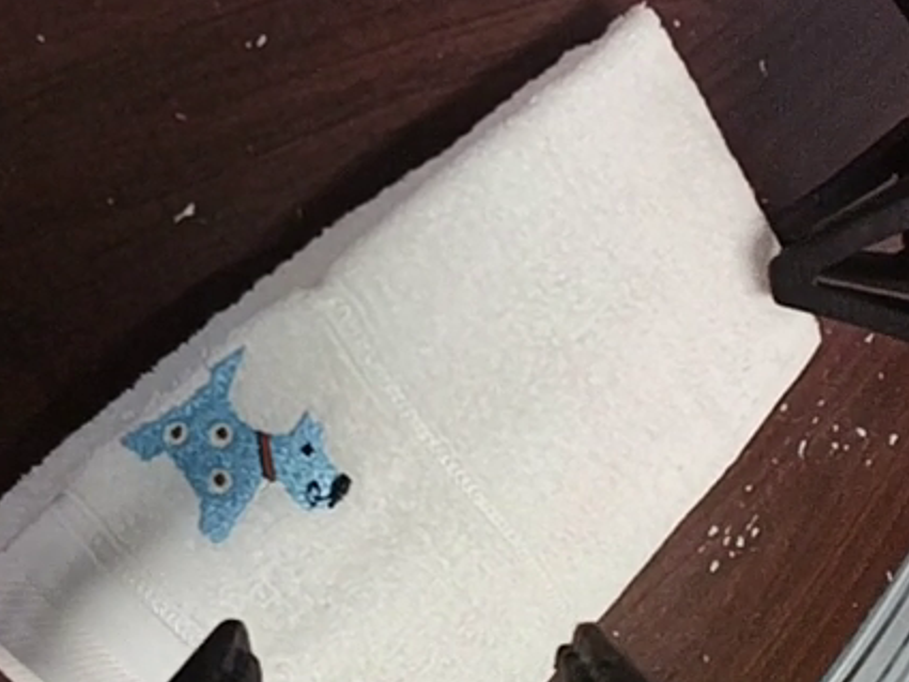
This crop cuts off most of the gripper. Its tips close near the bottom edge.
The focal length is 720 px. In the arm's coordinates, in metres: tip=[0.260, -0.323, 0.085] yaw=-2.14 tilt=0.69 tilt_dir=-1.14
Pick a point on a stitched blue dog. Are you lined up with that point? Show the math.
Stitched blue dog: pixel (223, 456)
Going straight down, the gripper lands at: (291, 559)
Gap right in the picture ≈ -0.016 m
Gap up in the picture ≈ 0.024 m
Picture right, in the arm's axes = (cos(yaw), sin(yaw)) = (cos(-2.14), sin(-2.14)) = (-0.539, -0.842)
Picture up, in the arm's axes = (-sin(yaw), cos(yaw)) = (0.842, -0.539)
Move = gap right · picture right + gap up · picture up = -0.016 · (-0.539, -0.842) + 0.024 · (0.842, -0.539) = (0.029, 0.001) m
Goal = tip + move = (0.260, -0.323) + (0.029, 0.001) = (0.289, -0.322) m
Distance to move = √(0.029² + 0.001²) = 0.029 m
Lined up (within 0.02 m)? 0.029 ≥ 0.02, so no
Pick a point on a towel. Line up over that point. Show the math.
Towel: pixel (409, 462)
Going straight down, the gripper lands at: (291, 559)
Gap right in the picture ≈ 0.028 m
Gap up in the picture ≈ 0.021 m
Picture right, in the arm's axes = (cos(yaw), sin(yaw)) = (cos(-2.14), sin(-2.14)) = (-0.539, -0.842)
Picture up, in the arm's axes = (-sin(yaw), cos(yaw)) = (0.842, -0.539)
Move = gap right · picture right + gap up · picture up = 0.028 · (-0.539, -0.842) + 0.021 · (0.842, -0.539) = (0.003, -0.035) m
Goal = tip + move = (0.260, -0.323) + (0.003, -0.035) = (0.263, -0.358) m
Distance to move = √(0.003² + (-0.035)²) = 0.035 m
Already lined up (within 0.02 m)? 0.035 ≥ 0.02, so no
